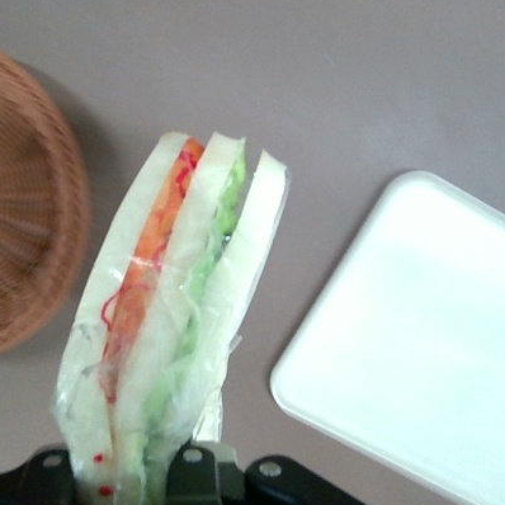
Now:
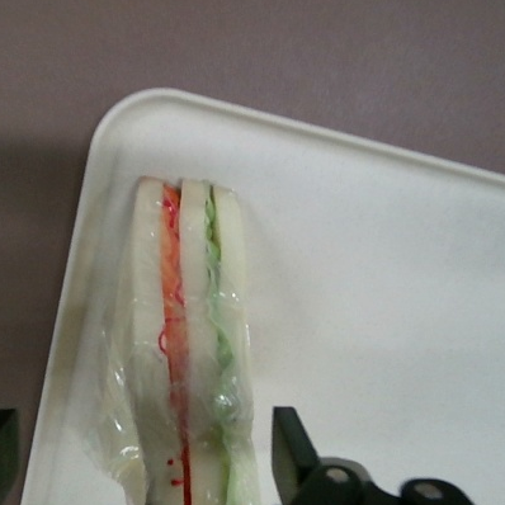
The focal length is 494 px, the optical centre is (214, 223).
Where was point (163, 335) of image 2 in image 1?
moved
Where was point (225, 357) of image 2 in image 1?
moved
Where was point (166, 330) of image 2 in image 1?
moved
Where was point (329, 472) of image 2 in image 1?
on the gripper
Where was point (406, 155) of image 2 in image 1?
out of view
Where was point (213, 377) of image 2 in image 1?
moved
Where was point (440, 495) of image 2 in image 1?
on the gripper
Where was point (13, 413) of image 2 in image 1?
on the gripper
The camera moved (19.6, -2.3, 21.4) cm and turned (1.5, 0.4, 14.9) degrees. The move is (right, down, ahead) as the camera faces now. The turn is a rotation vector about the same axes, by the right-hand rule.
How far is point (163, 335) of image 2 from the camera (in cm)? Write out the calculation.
In image 1: it moved, so can't triangulate
Estimated depth ≈ 19.2 cm
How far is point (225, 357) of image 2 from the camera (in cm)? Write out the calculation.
In image 1: it moved, so can't triangulate
Estimated depth ≈ 19.2 cm
